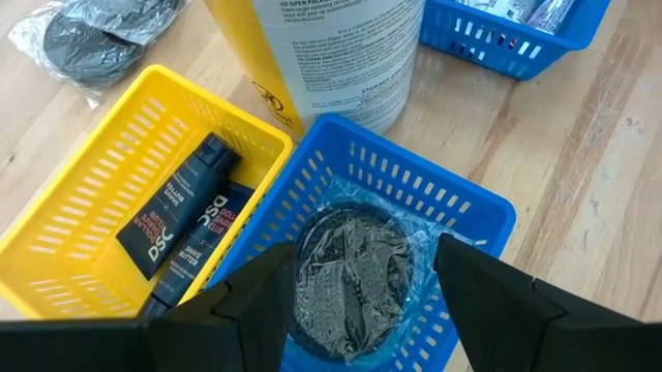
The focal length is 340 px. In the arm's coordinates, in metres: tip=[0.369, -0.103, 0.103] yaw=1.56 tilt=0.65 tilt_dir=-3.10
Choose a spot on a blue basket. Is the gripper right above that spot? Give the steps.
Blue basket: pixel (415, 186)
Spot straight below the gripper: (358, 267)
Error right in the picture: about 0.033 m
Error up in the picture: about 0.043 m
Picture right, in the arm's axes = (cos(yaw), sin(yaw)) = (cos(1.56), sin(1.56)) = (0.011, 1.000)
Picture up, in the arm's axes = (-sin(yaw), cos(yaw)) = (-1.000, 0.011)
Move = error right * picture right + error up * picture up = 0.033 * (0.011, 1.000) + 0.043 * (-1.000, 0.011) = (-0.043, 0.033) m
Target = tip + move = (0.369, -0.103) + (-0.043, 0.033) = (0.326, -0.070) m
Distance to move = sqrt((-0.043)^2 + 0.033^2) = 0.054 m
Lined up (within 0.02 m)? 0.054 >= 0.02, so no
